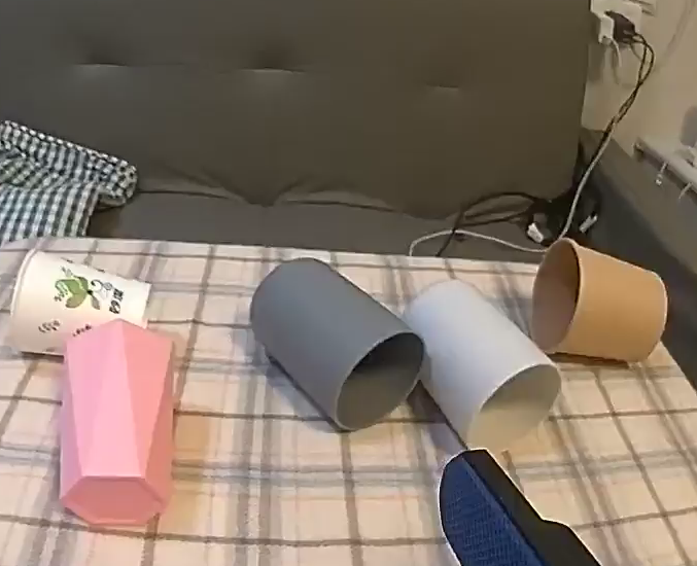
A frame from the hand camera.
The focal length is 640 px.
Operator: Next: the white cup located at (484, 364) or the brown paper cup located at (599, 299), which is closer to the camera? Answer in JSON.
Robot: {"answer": "white cup"}
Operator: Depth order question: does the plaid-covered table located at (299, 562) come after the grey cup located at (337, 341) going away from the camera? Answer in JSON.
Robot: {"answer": false}
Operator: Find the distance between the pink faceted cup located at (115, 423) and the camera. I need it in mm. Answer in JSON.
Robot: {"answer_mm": 274}
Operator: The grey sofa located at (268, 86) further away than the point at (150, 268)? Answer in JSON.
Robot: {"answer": true}
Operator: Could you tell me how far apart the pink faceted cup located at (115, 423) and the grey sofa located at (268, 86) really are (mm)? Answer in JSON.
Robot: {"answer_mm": 828}
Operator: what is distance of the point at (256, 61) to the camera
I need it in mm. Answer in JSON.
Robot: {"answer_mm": 988}
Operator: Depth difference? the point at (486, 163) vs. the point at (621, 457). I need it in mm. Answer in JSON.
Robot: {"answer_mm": 705}
